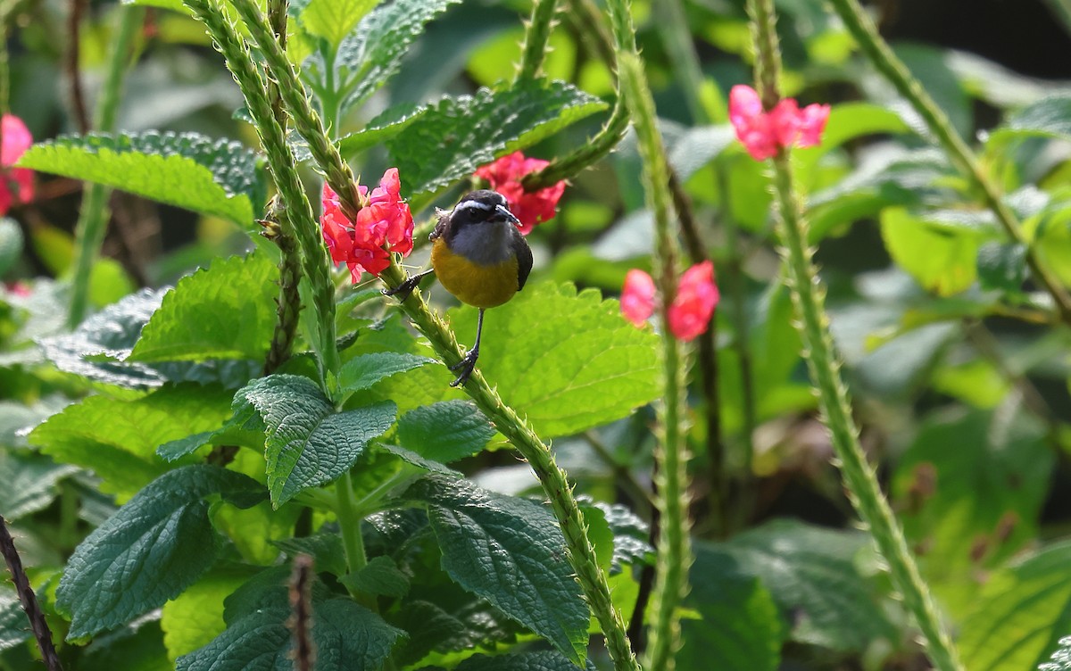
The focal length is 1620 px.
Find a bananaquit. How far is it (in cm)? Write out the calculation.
Position in the image: (476, 260)
Edge pixels: (454, 385), (486, 189)
Size in the image = sqrt((486 - 454)^2 + (385 - 189)^2) = 199 px
Real size ≈ 8.5 cm
Distance from the camera = focal length * real size / size in the image = 1620 * 8.5 / 199 = 69.2 cm
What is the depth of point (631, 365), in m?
0.768
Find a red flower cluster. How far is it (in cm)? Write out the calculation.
Position in the image: (369, 227)
Edge pixels: (338, 262), (401, 181)
Size in the image = sqrt((401 - 338)^2 + (262 - 181)^2) = 103 px
Real size ≈ 4.1 cm
Distance from the camera = focal length * real size / size in the image = 1620 * 4.1 / 103 = 64.5 cm
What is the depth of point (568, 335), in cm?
77.3
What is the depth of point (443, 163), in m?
0.768
